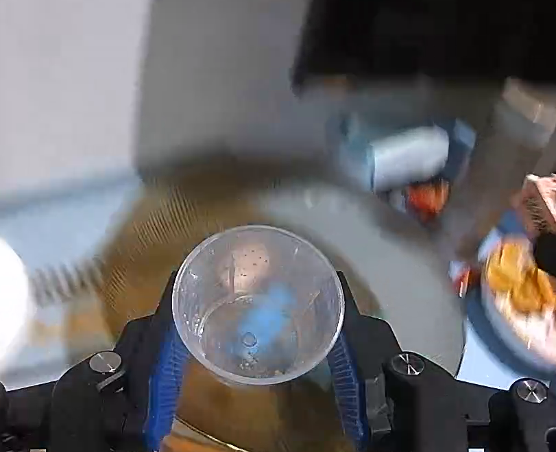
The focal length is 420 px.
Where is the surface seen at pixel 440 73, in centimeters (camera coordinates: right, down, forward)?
(16.8, -15.0, 38.7)

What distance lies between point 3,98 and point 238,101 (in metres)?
0.230

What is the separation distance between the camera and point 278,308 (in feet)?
0.447

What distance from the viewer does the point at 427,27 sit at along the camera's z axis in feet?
1.075

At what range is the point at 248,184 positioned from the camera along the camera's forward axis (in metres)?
0.374

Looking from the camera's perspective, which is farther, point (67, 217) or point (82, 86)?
point (67, 217)

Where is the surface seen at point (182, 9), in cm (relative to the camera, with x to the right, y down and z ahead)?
(-7.8, -17.7, 30.9)

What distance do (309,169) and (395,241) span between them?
105 mm

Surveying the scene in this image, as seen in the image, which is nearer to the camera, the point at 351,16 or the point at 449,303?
the point at 351,16

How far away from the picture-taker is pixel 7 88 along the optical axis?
0.268 m

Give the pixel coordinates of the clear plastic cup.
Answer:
[257, 305]

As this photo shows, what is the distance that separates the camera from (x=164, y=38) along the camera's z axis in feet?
1.051

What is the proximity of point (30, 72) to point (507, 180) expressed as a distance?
44.4 cm

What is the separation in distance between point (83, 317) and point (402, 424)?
0.284 meters

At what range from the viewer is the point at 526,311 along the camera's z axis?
403 mm

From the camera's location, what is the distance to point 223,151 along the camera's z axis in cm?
45.3

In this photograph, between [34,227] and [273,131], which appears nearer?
[34,227]

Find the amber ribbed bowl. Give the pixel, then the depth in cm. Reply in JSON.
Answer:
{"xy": [149, 239], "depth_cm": 31.2}

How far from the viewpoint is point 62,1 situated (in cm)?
24.8
